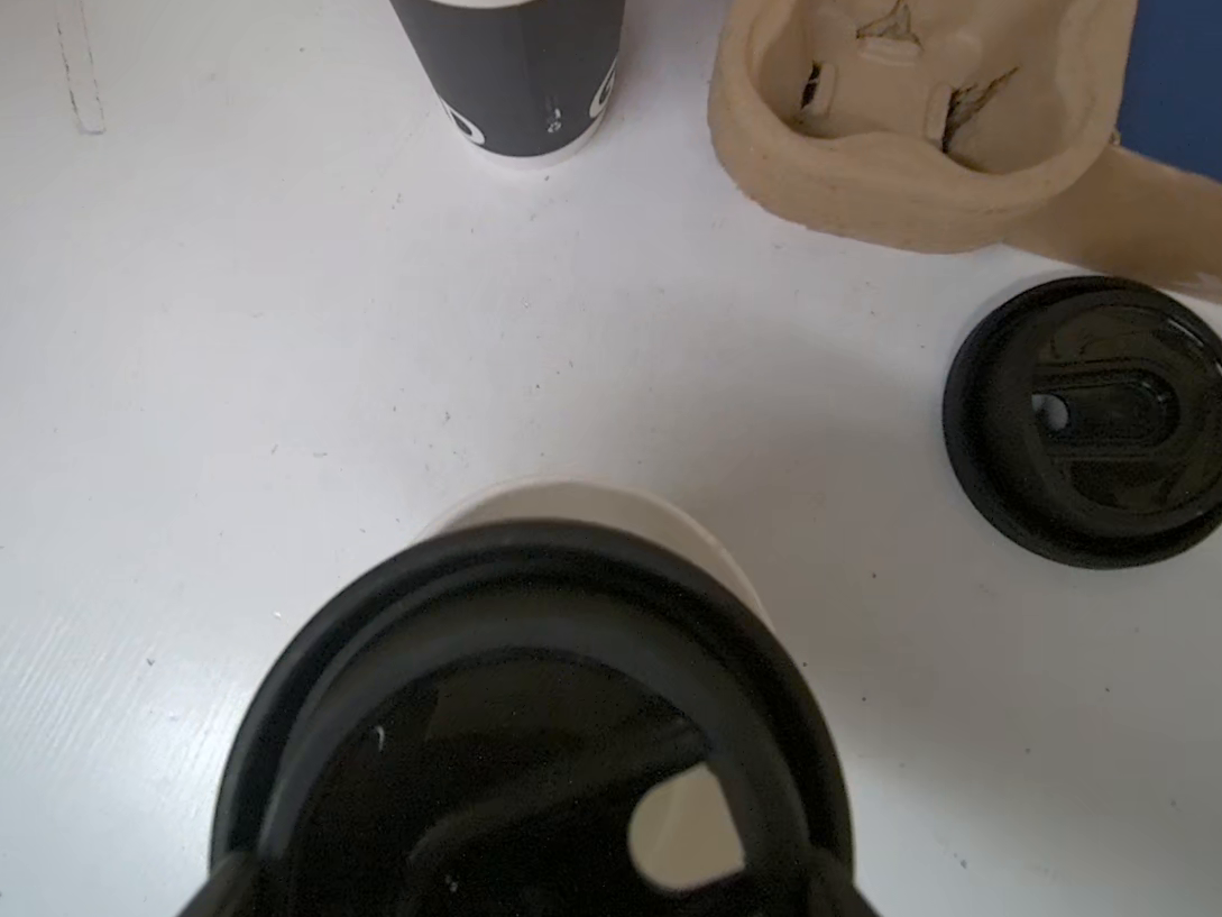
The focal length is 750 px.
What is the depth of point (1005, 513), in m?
0.238
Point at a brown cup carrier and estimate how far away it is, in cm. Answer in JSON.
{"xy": [925, 45], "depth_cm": 24.8}
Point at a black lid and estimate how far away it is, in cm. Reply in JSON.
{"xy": [1098, 401], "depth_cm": 23.1}
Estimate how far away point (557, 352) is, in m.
0.273
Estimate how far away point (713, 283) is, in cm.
27.1
